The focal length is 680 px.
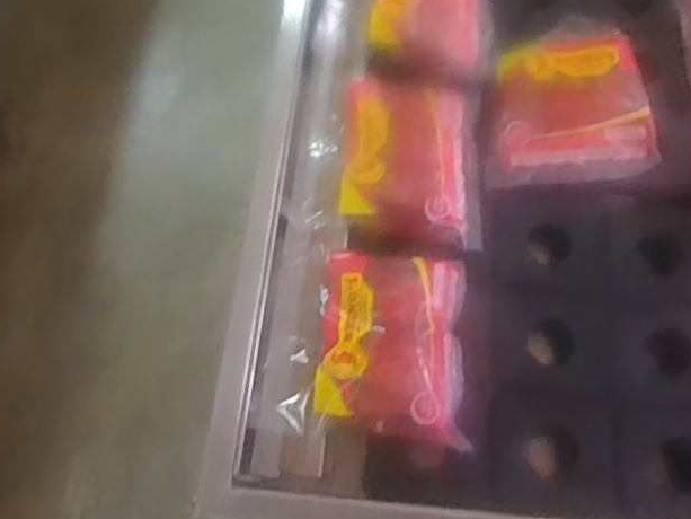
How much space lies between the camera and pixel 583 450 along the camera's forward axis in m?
0.533

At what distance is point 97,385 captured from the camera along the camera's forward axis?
1370 millimetres

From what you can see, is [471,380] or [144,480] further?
[144,480]

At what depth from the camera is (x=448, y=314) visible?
1.726 feet

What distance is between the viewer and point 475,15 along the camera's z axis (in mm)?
616

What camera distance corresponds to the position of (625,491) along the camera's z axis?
1.720 ft

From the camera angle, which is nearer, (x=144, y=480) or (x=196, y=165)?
(x=144, y=480)

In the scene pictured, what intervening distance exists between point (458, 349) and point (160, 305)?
3.424ft

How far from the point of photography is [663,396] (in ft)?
1.782

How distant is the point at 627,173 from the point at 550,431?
227 millimetres

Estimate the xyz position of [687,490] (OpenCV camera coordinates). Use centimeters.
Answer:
(25.7, 17.3, 52.2)

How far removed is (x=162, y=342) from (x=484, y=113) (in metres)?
1.044

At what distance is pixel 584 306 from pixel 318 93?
0.294m

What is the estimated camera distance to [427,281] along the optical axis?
20.39 inches

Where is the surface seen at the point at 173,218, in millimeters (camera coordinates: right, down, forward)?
(-379, -92, 1506)

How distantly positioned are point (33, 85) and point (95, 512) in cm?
96.4

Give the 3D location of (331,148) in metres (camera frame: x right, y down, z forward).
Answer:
(-0.012, -0.096, 0.582)

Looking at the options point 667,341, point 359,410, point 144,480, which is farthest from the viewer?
point 144,480

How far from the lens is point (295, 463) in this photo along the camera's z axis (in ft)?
1.640

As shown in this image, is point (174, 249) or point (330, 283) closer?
point (330, 283)

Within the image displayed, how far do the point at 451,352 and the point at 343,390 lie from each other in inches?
3.56

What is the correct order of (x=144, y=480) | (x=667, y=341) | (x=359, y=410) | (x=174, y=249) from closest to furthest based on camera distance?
1. (x=359, y=410)
2. (x=667, y=341)
3. (x=144, y=480)
4. (x=174, y=249)

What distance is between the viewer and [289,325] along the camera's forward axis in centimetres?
53.6
